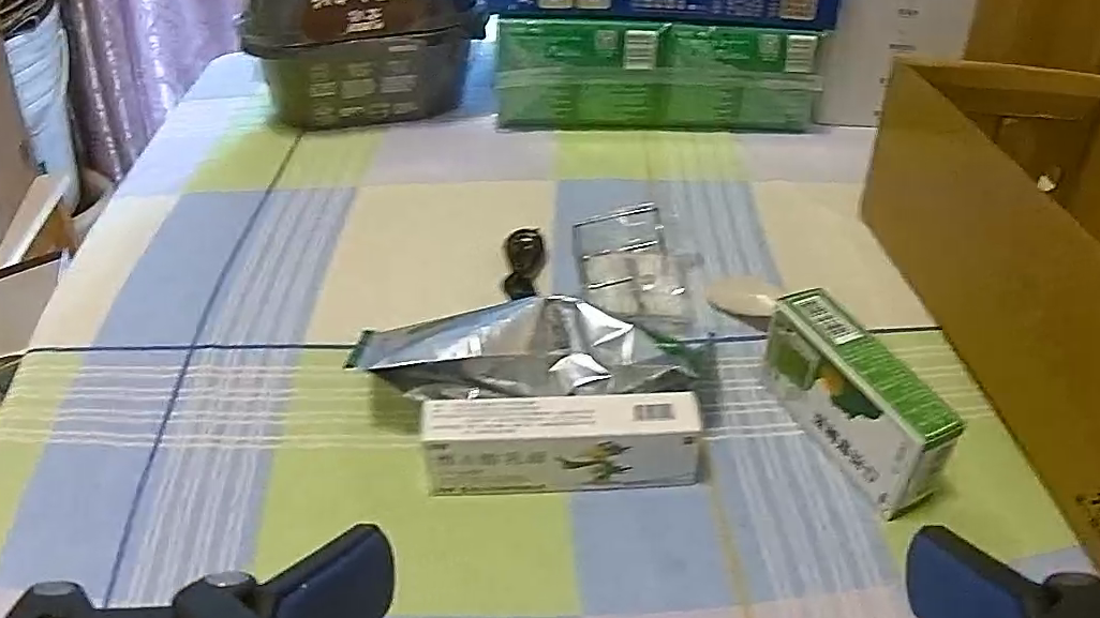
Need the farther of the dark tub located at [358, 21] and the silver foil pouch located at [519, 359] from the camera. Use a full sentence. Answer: Checking the dark tub located at [358, 21] against the silver foil pouch located at [519, 359], the farther from the camera turns out to be the dark tub.
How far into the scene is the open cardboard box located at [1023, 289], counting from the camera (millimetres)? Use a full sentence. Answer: From the viewpoint of this photo, the open cardboard box located at [1023, 289] is 393 millimetres away.
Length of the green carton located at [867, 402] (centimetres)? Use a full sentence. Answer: The real-world length of the green carton located at [867, 402] comes to approximately 12.2 centimetres.
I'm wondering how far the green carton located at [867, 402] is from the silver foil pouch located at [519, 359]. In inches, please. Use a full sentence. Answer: The real-world distance between the silver foil pouch located at [519, 359] and the green carton located at [867, 402] is approximately 6.7 inches.
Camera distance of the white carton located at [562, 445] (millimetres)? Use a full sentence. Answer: The z-distance from the camera to the white carton located at [562, 445] is 350 millimetres.
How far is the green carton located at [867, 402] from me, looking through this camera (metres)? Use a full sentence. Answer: The depth of the green carton located at [867, 402] is 0.362 metres.
